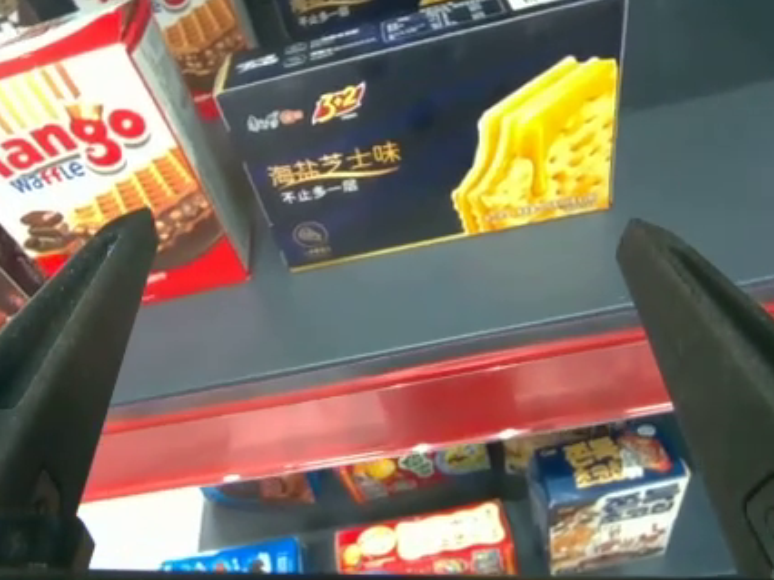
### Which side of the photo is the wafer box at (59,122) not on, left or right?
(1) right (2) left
1

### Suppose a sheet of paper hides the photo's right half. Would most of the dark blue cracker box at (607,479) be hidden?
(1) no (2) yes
2

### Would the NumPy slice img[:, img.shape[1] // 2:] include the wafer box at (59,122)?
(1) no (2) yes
1

